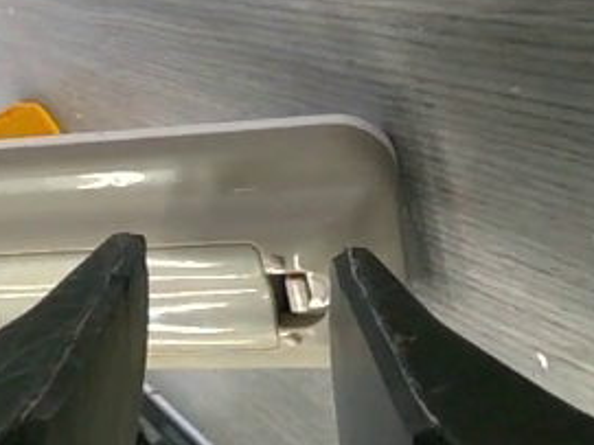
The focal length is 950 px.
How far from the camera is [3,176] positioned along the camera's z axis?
164 millimetres

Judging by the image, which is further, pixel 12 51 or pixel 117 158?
pixel 12 51

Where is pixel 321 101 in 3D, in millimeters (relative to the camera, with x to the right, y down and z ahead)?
(4, -23, 176)

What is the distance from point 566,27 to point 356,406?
0.05m

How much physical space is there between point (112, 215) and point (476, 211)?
61 millimetres

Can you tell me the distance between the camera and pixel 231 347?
0.17 metres

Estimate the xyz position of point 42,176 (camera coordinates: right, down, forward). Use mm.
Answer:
(-44, -8, 163)

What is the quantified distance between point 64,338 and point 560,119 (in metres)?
0.07

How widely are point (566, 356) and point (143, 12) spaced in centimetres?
12.9

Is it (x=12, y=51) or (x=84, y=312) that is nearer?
(x=84, y=312)

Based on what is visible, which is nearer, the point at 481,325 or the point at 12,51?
the point at 481,325

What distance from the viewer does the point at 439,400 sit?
3.31 inches

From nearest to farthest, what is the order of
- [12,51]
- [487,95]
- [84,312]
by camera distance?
[84,312] → [487,95] → [12,51]

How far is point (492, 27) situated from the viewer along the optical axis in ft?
0.41

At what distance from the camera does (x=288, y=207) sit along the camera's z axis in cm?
15.7

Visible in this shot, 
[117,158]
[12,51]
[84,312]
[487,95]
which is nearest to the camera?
[84,312]

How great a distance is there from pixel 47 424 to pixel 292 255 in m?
0.09

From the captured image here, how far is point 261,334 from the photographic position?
0.17 m

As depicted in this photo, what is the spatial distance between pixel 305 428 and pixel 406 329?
20.5 centimetres

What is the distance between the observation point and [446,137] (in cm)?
14.9

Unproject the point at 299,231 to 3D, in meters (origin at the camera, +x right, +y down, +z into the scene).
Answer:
(0.000, 0.001, 0.159)

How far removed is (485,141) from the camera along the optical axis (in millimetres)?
141

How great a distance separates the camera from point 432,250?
0.17m
